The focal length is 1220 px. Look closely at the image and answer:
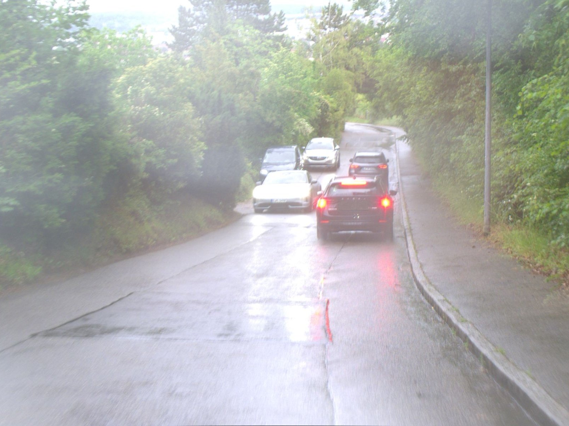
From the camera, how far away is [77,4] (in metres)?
19.4

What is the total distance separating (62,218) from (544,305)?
7.32 metres

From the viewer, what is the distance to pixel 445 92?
1558 inches

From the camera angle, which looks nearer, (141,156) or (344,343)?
(344,343)

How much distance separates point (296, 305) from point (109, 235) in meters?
6.91

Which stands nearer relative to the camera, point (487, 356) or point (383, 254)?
point (487, 356)

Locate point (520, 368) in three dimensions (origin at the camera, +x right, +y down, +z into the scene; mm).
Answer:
(1726, 1130, 8915)

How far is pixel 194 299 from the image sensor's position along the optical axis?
47.2 feet

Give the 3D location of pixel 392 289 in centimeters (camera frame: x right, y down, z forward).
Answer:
(143, 102, 1619)

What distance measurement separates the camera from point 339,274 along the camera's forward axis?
18.4m

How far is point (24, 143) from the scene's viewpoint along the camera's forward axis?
54.7ft

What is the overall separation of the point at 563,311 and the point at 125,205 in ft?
43.4

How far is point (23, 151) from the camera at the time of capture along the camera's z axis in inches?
644

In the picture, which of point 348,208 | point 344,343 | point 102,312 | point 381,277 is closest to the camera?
point 344,343

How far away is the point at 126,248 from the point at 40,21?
432cm

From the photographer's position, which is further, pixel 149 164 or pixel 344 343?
pixel 149 164

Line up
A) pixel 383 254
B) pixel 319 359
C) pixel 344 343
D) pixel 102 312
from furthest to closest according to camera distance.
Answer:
pixel 383 254 > pixel 102 312 > pixel 344 343 > pixel 319 359

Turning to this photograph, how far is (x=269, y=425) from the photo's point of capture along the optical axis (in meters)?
7.55

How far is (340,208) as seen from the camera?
26761mm

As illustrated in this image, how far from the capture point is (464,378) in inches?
366

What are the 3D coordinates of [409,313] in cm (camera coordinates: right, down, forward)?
(138, 111, 1346)

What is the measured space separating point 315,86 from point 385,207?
45800mm

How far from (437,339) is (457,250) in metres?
9.90
